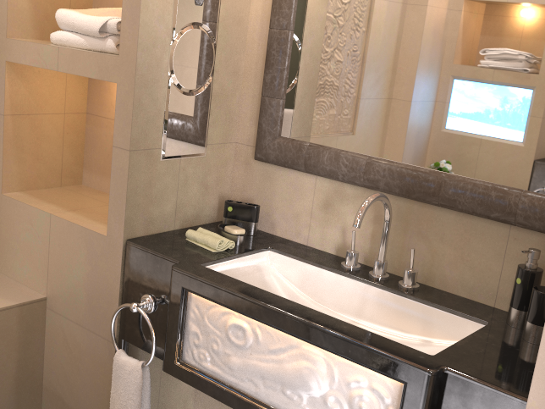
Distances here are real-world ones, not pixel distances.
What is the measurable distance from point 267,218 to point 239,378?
70 centimetres

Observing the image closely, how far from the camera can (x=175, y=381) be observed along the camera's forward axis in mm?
2696

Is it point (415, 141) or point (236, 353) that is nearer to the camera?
point (236, 353)

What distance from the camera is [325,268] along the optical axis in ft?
7.59

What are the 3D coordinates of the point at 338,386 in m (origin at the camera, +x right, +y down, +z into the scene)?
(0.16, 0.45, 1.86)

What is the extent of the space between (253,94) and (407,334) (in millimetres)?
969

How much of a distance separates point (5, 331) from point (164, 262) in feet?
2.31

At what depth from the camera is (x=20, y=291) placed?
104 inches

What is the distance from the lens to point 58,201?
2718 mm

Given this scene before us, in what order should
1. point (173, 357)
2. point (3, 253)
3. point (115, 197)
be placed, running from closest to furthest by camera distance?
point (173, 357) < point (115, 197) < point (3, 253)

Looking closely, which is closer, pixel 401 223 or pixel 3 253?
pixel 401 223

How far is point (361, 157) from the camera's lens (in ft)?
7.58

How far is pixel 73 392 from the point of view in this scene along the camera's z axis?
2582 millimetres

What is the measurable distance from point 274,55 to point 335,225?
59cm

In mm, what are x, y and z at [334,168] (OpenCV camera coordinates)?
(193, -113, 2360)

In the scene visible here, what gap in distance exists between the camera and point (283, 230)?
8.41 ft

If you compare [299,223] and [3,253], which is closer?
[299,223]

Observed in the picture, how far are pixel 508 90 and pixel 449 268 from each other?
53 centimetres

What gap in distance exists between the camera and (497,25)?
203cm

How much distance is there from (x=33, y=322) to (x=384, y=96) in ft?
4.68

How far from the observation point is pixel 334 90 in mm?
2355

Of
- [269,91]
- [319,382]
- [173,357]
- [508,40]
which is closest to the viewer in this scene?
[319,382]

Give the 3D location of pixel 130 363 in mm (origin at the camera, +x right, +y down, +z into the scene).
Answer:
(-431, 484, 2257)
